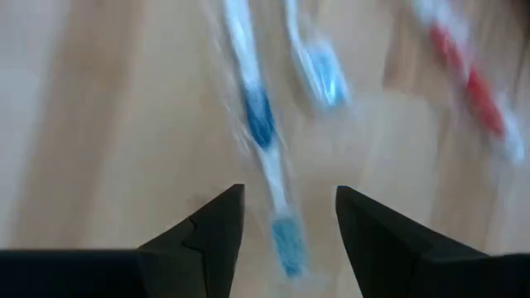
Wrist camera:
[request] What's the distance from the claw tips to the wrapped toothbrush at column 264, row 157?
[reply] 4.1 centimeters
